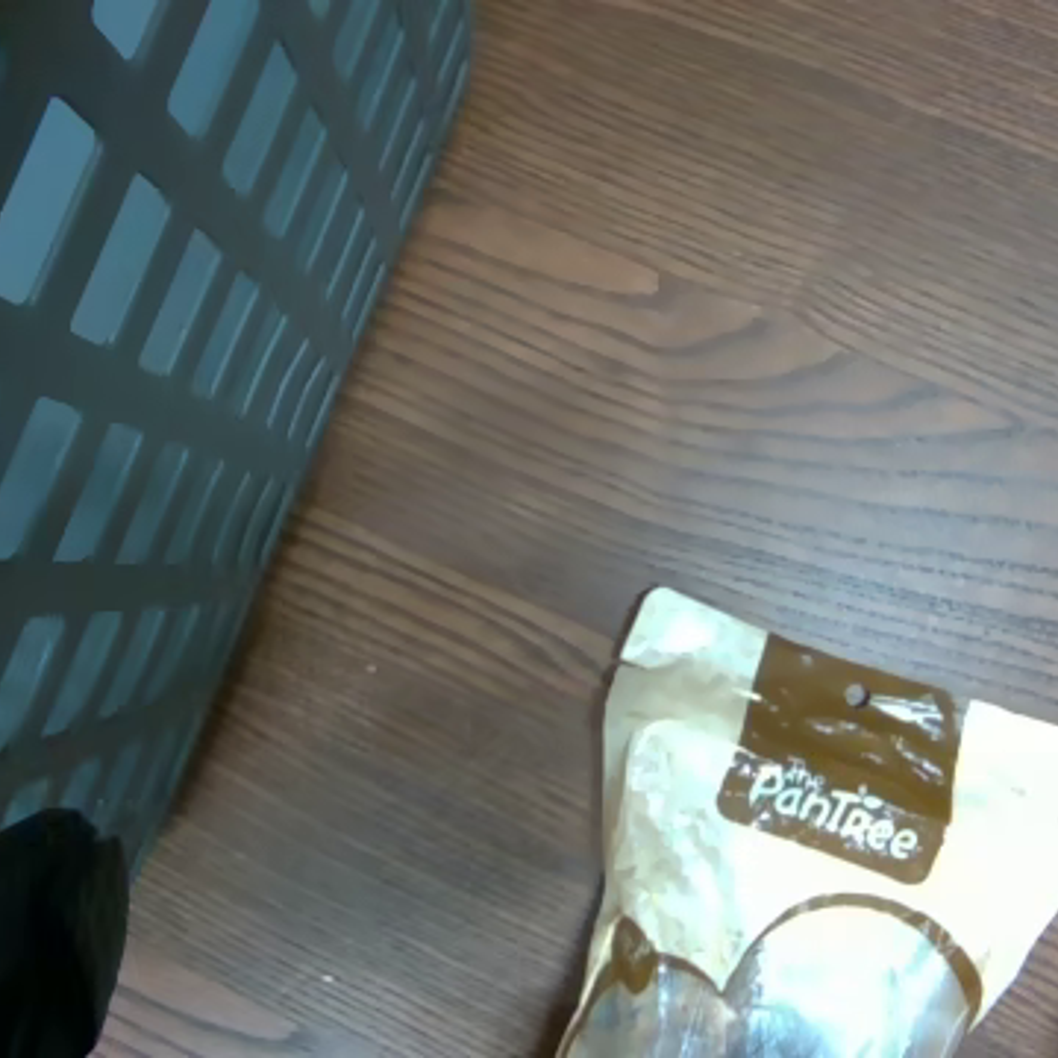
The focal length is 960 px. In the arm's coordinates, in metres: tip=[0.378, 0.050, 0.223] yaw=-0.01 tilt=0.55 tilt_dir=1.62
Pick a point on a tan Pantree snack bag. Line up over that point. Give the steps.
Tan Pantree snack bag: at (841, 839)
Where the gripper would land: (588, 697)
Error right in the picture ≈ 0.080 m
Error up in the picture ≈ -0.041 m
Picture right, in the arm's axes = (cos(yaw), sin(yaw)) = (cos(-0.01), sin(-0.01)) = (1.000, -0.010)
Picture up, in the arm's axes = (-sin(yaw), cos(yaw)) = (0.010, 1.000)
Move = error right × picture right + error up × picture up = 0.080 × (1.000, -0.010) + (-0.041) × (0.010, 1.000) = (0.080, -0.042) m
Target = tip + move = (0.378, 0.050) + (0.080, -0.042) = (0.458, 0.008) m
Distance to move = √(0.080² + (-0.042)²) = 0.090 m
Lined up before moving (within 0.02 m)? 0.090 ≥ 0.02, so no
